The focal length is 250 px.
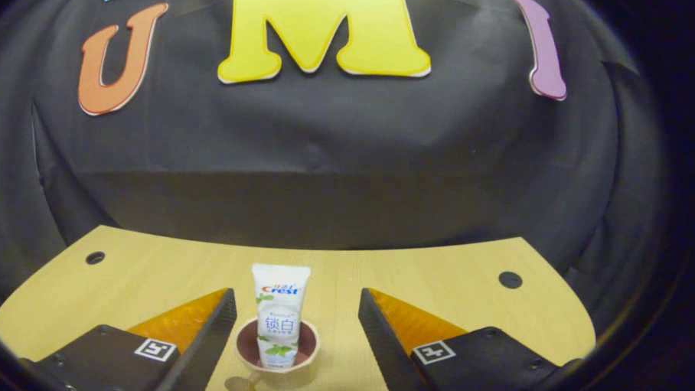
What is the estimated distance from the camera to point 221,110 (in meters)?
0.380

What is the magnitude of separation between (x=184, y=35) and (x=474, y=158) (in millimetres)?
646

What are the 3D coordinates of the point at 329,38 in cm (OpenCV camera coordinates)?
(-1.5, -30.4, 34.3)

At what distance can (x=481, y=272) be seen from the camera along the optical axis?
439mm

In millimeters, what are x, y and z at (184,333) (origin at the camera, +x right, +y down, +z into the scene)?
(-65, 69, 72)

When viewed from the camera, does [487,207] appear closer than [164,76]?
No

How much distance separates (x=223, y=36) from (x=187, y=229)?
1.609 feet

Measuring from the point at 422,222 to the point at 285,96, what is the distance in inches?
15.21

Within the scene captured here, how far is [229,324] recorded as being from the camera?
0.110m

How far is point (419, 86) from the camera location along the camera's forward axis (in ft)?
1.233

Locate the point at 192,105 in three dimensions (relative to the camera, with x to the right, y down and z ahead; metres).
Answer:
(-0.285, -0.195, 0.370)

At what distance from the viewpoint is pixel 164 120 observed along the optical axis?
1.219ft

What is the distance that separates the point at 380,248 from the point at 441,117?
329mm

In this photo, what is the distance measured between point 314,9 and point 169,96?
34.2 centimetres

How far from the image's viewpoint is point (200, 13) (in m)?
0.300

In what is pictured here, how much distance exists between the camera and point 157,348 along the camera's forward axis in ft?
0.166

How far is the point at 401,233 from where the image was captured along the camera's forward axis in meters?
0.515

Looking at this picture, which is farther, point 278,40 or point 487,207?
point 487,207

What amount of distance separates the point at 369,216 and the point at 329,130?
203 millimetres

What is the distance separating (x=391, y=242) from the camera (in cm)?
52.7
